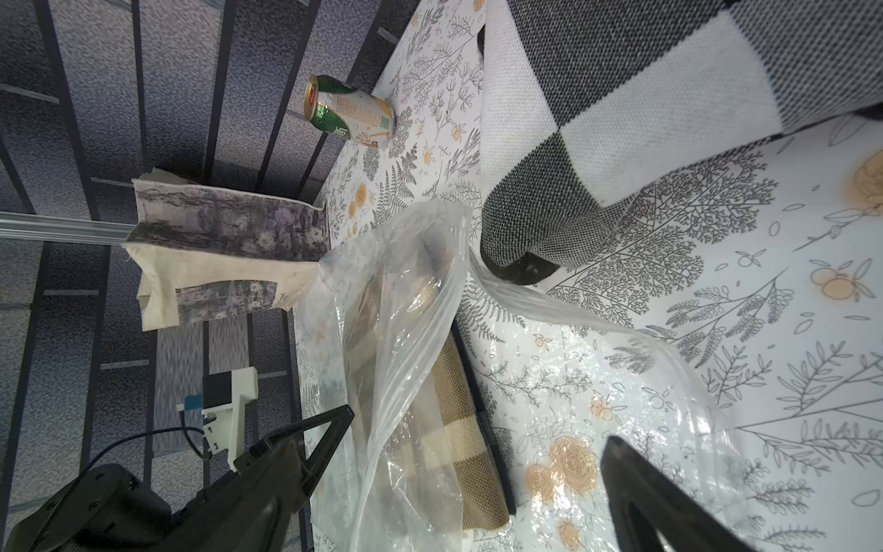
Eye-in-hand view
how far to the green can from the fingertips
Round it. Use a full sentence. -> The distance separating the green can from the fingertips is 0.44 m.
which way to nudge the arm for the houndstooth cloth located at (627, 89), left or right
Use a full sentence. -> For alignment with the houndstooth cloth, the direction of travel is right.
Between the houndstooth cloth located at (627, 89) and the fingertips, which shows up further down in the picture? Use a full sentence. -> The fingertips are further down in the picture.
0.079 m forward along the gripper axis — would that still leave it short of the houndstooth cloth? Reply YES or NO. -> YES.
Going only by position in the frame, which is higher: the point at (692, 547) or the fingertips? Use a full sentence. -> The fingertips are higher in the frame.
